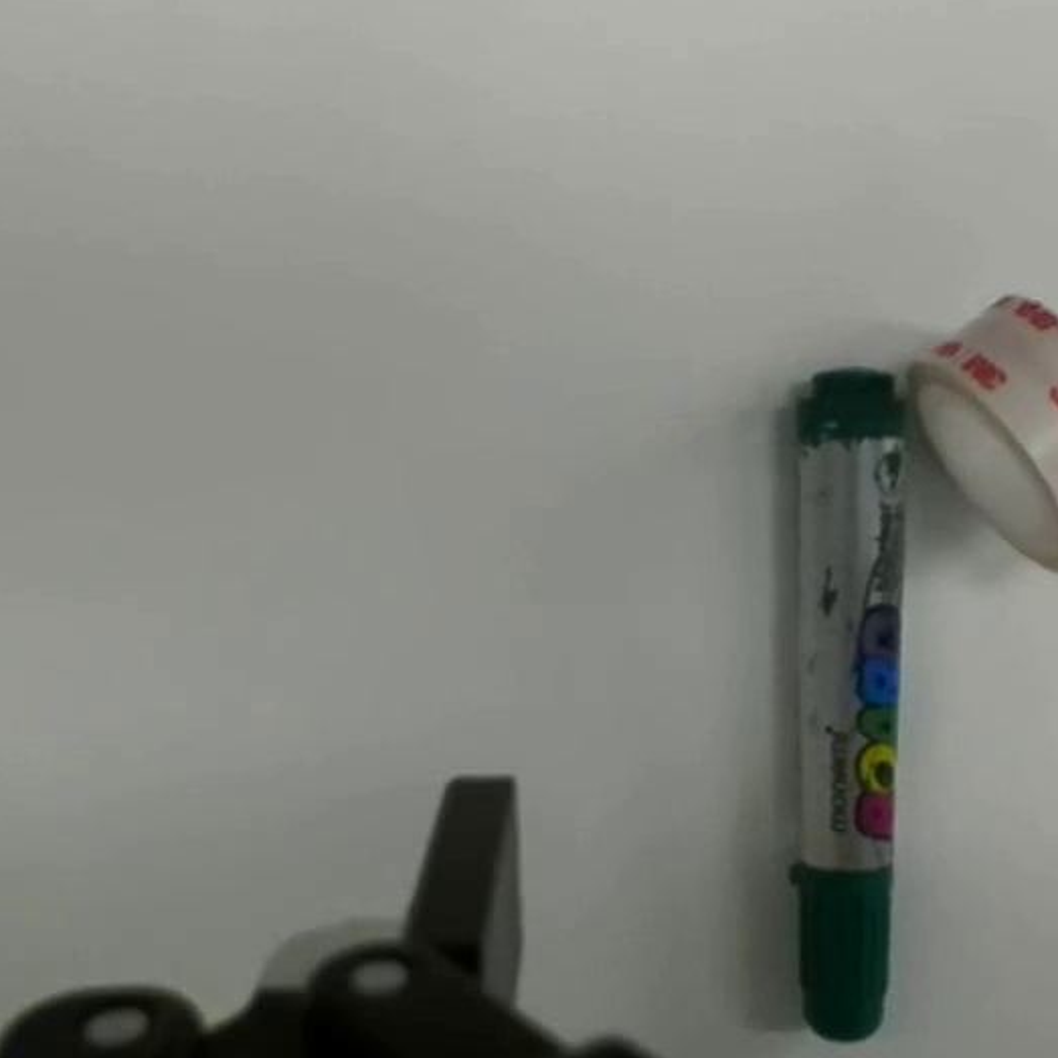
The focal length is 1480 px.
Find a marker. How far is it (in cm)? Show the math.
Location: (850, 427)
Edge pixels: (843, 1040), (851, 371)
Span in pixels = √((851 - 843)² + (1040 - 371)²) = 669 px
Physical span ≈ 12.0 cm
Distance from the camera = focal length · physical span / span in pixels = 1480 · 12.0 / 669 = 26.5 cm
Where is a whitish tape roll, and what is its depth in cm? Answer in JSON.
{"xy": [1030, 427], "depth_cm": 22.9}
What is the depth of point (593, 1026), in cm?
27.6
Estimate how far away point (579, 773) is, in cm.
26.9
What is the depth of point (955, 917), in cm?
28.4
